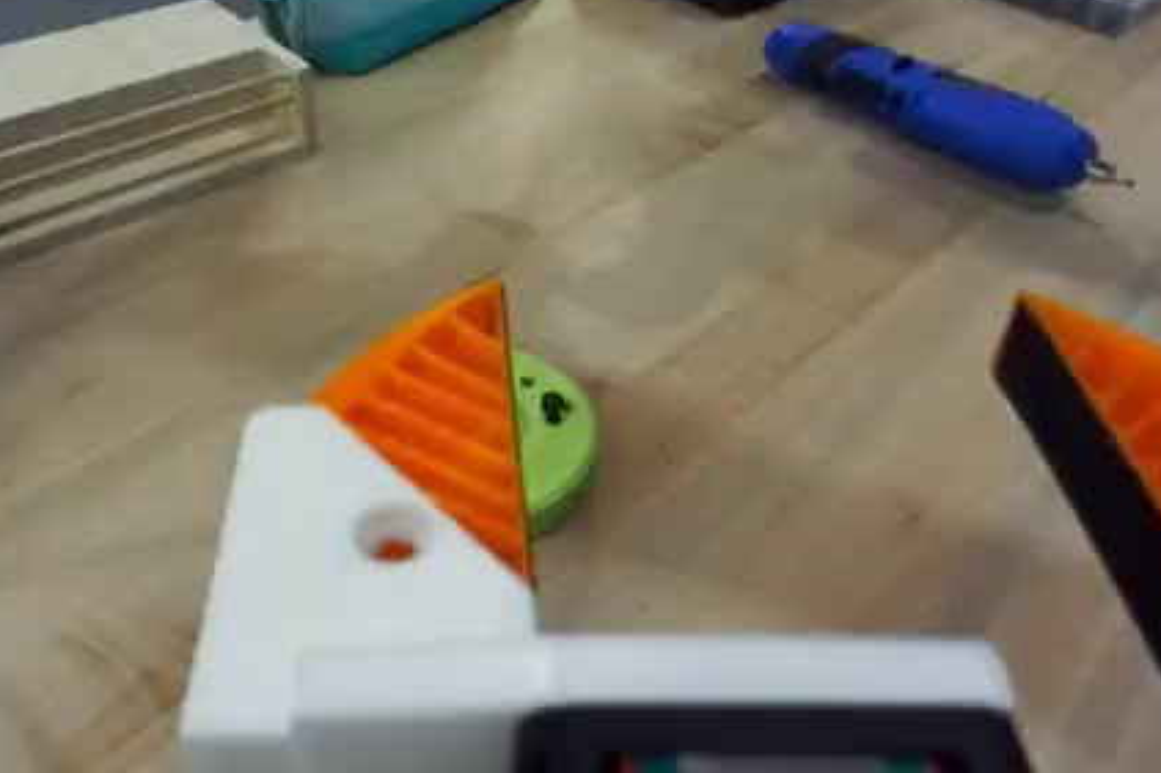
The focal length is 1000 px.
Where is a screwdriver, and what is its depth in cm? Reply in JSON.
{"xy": [980, 125], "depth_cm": 55.2}
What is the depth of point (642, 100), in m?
0.624
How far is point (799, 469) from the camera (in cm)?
38.7
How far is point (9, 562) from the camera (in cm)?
33.3
